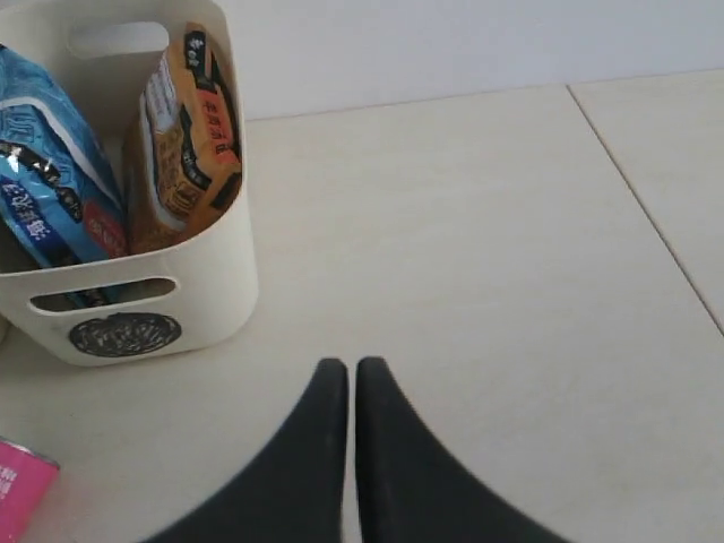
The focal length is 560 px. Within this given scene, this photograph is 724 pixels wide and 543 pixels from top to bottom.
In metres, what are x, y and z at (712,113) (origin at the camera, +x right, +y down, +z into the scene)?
(0.362, -0.138, 0.579)

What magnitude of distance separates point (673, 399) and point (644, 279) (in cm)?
10.1

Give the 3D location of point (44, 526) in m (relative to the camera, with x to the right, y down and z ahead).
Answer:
(-0.197, 0.174, 0.350)

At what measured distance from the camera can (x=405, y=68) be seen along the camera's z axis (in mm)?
538

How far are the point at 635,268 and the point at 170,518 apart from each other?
0.396m

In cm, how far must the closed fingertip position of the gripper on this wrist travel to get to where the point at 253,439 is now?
28.9

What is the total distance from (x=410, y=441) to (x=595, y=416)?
1.182 feet

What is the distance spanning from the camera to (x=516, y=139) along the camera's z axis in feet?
1.808

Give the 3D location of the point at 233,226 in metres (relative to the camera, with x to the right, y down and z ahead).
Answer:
(-0.073, -0.012, 0.319)

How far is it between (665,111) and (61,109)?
1.821 feet

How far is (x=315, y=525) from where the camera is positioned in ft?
0.201

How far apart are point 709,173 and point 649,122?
0.077 meters

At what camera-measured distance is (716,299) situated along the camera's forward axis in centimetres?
45.2

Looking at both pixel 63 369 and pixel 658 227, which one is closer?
pixel 63 369

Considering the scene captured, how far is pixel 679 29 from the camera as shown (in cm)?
56.1

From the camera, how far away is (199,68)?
41.7cm

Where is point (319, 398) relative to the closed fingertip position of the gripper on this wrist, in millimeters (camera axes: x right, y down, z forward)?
(-6, -6, -24)

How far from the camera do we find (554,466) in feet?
1.228

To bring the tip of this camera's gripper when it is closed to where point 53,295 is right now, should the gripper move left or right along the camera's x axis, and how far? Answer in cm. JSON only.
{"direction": "left", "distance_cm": 18.2}

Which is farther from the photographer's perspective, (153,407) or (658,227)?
(658,227)

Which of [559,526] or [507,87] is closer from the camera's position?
[559,526]

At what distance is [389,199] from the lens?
50.5 cm

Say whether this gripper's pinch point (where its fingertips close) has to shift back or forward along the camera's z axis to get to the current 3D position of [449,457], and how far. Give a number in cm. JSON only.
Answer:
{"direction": "back", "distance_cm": 3.9}

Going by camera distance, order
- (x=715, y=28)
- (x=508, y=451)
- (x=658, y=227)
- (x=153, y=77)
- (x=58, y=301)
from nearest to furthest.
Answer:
(x=58, y=301), (x=508, y=451), (x=153, y=77), (x=658, y=227), (x=715, y=28)

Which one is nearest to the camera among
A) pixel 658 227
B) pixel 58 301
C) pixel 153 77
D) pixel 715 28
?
pixel 58 301

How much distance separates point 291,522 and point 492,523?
2.2 cm

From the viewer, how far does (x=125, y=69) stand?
18.17 inches
